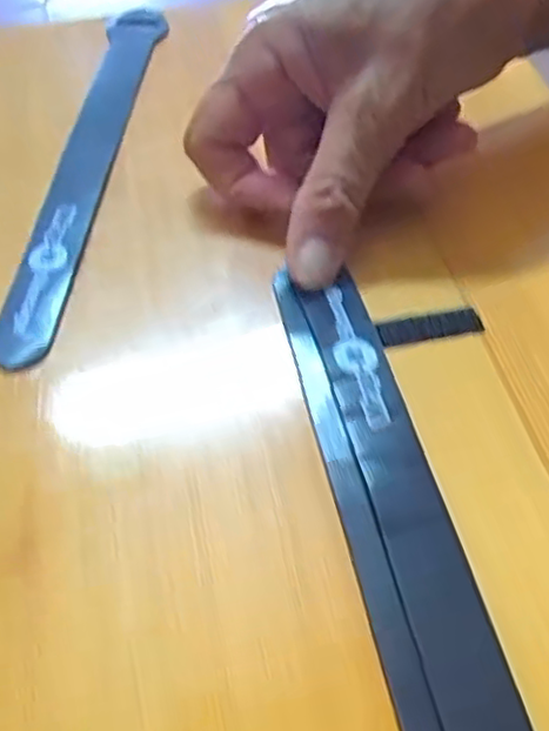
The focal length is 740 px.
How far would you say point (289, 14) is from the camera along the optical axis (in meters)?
0.226

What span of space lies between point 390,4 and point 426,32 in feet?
0.047

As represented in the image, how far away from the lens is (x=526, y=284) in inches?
9.40

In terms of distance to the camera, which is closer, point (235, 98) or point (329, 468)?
point (329, 468)

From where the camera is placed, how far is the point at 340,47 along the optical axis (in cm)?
22.4

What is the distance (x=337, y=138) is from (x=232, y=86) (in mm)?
39

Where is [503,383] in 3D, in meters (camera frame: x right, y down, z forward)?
(0.070, 0.005, 0.229)

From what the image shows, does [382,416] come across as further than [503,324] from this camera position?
No

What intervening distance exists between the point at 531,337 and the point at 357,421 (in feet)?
0.221

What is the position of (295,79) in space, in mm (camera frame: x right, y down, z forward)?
(7, -90, 232)

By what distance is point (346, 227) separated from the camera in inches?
9.18

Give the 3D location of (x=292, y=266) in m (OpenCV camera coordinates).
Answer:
(0.006, -0.031, 0.232)

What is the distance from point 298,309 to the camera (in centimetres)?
22.7

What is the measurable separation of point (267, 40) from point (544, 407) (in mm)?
142

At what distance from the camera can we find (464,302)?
0.235m

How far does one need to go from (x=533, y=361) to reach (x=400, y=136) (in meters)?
0.081

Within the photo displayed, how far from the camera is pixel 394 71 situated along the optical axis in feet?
0.714

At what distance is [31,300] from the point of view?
23.3cm

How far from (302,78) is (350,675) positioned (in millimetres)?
174

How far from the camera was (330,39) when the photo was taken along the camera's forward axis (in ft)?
0.733

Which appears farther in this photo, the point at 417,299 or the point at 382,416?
the point at 417,299
